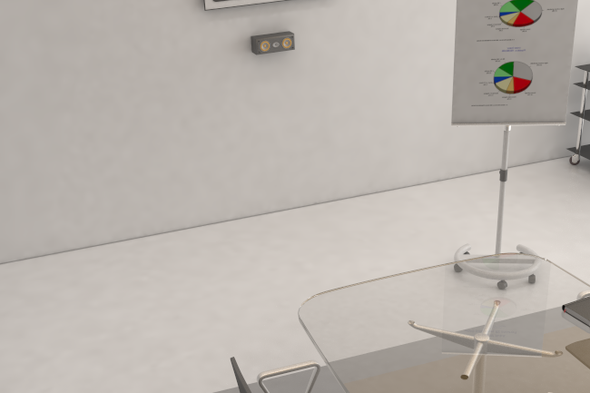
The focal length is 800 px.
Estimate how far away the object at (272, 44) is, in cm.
586.3
